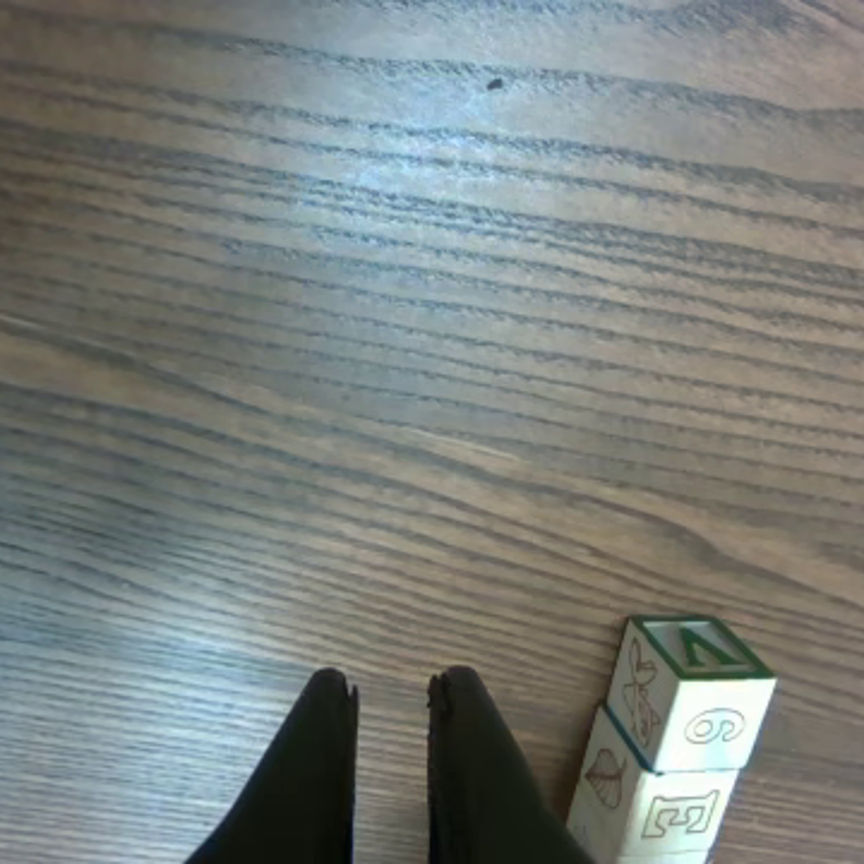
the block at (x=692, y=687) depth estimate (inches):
8
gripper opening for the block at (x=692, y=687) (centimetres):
4
